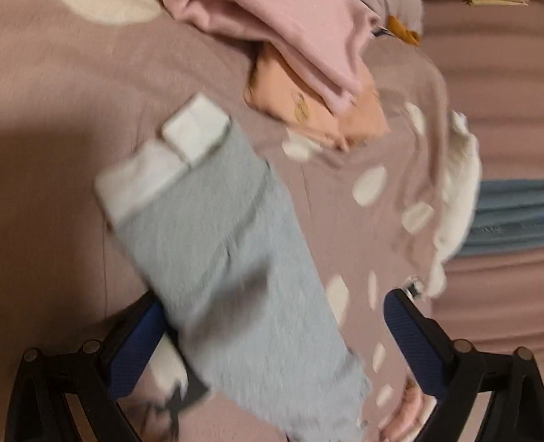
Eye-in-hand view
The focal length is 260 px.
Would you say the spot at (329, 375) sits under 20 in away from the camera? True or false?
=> true
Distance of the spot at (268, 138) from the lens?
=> 15.5 cm
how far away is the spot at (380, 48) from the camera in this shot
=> 33.7 cm
